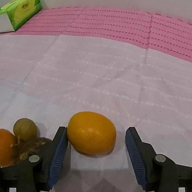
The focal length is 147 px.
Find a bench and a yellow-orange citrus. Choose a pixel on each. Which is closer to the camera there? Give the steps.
Bench: pixel (121, 65), depth ≈ 18.5 cm
Yellow-orange citrus: pixel (91, 136), depth ≈ 10.3 cm
Depths: 10.3 < 18.5
Closer: yellow-orange citrus
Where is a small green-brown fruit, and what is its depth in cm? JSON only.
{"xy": [25, 129], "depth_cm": 12.0}
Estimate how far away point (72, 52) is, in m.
0.210
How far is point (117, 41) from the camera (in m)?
0.218
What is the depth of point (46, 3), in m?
0.350
